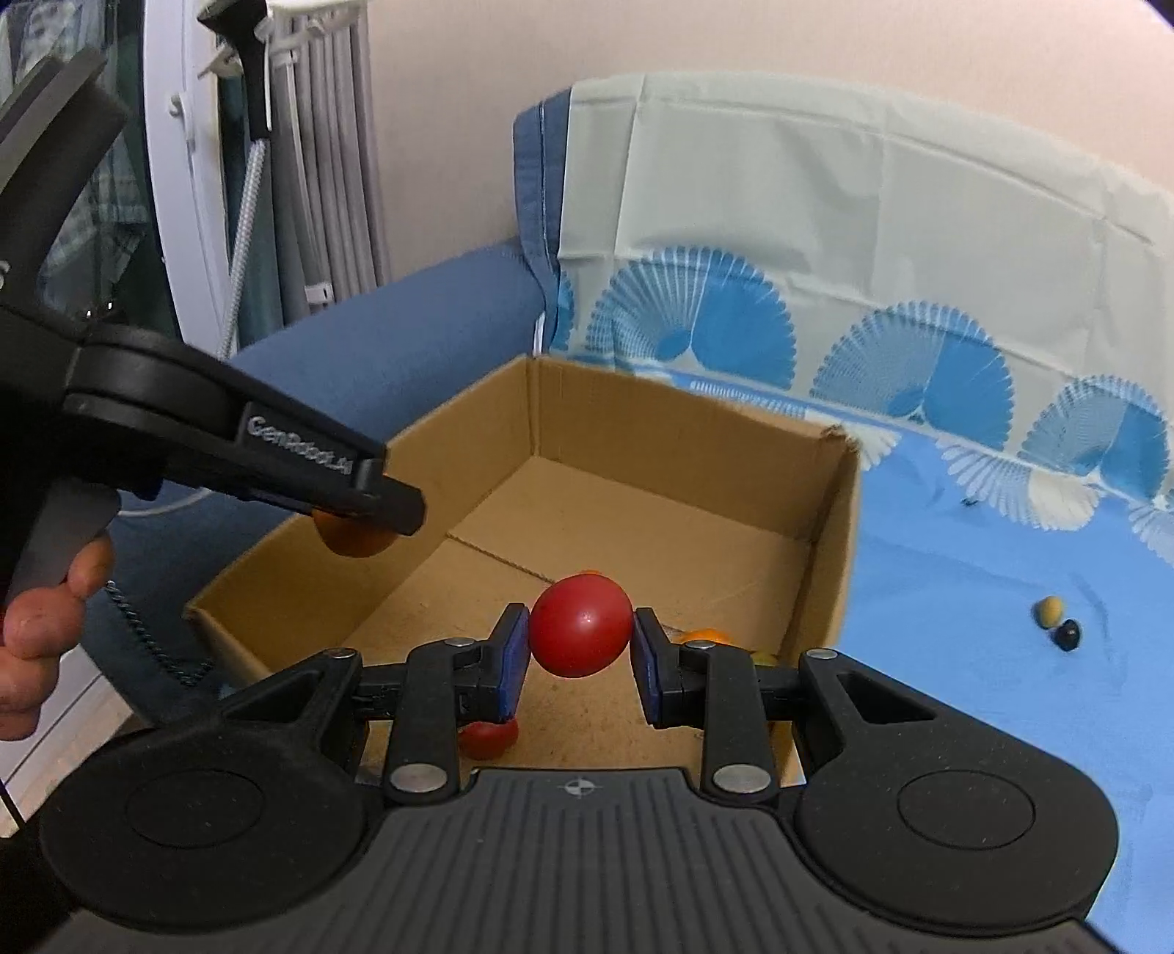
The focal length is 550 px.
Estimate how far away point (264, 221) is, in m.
0.69
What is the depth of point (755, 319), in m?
0.62
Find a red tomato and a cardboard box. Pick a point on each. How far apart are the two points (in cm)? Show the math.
Red tomato: at (580, 624), depth ≈ 13.1 cm
Cardboard box: at (552, 472), depth ≈ 49.3 cm
Difference in the image plane ≈ 5.6 cm
Depth difference = 49.3 - 13.1 = 36.2 cm
Total distance = √(difference in the image plane² + depth difference²) = √(5.6² + 36.2²) = 36.6 cm
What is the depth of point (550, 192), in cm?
65.4
